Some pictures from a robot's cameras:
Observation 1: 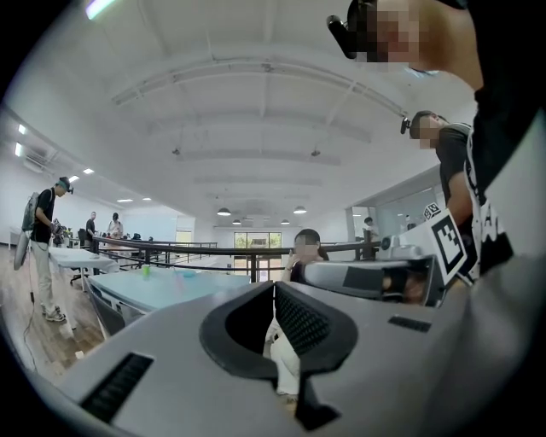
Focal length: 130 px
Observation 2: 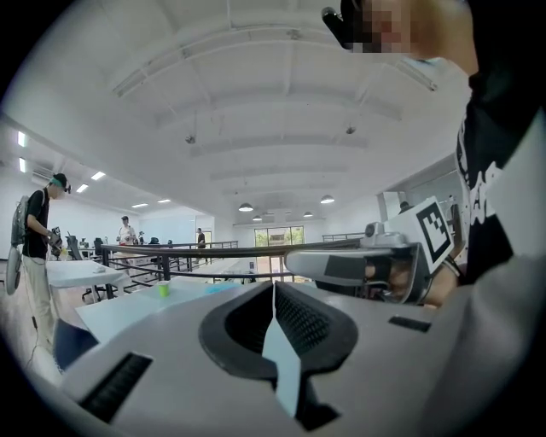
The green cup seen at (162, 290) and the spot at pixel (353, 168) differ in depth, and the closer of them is the green cup seen at (162, 290).
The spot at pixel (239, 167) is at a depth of fifteen feet.
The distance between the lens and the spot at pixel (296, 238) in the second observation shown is twenty-two feet.
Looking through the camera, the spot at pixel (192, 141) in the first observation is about ten feet away.
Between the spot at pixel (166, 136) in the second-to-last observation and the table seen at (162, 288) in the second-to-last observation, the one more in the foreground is the table seen at (162, 288) in the second-to-last observation.
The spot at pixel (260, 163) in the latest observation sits fifteen feet from the camera.
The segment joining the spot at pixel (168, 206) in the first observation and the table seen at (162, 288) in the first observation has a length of fourteen feet.
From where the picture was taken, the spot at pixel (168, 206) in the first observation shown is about twelve feet away.
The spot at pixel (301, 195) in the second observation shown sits twenty-two feet from the camera.
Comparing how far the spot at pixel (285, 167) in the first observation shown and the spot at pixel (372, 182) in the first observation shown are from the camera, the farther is the spot at pixel (285, 167) in the first observation shown.
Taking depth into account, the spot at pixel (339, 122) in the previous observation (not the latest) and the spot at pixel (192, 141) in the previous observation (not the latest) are thirteen feet apart.
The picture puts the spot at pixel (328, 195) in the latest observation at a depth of fifteen feet.
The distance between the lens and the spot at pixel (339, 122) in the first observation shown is eight feet.
